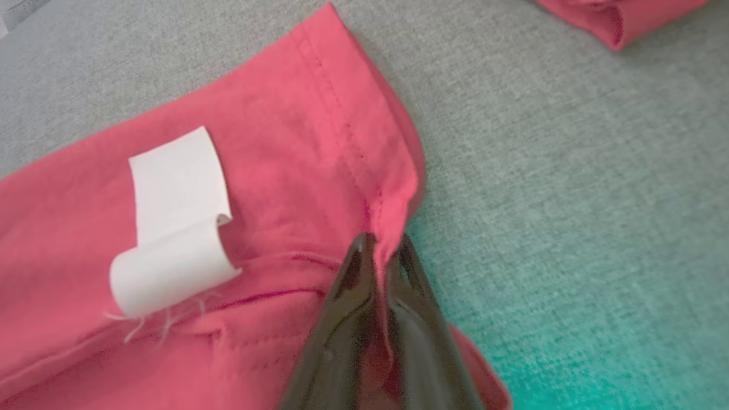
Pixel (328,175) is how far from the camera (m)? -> About 0.105m.
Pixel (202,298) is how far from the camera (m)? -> About 0.099m.
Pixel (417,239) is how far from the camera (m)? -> About 0.099m.
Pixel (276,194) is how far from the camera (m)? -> About 0.105m.
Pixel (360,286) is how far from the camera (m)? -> About 0.081m.
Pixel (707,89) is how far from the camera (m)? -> About 0.090m.
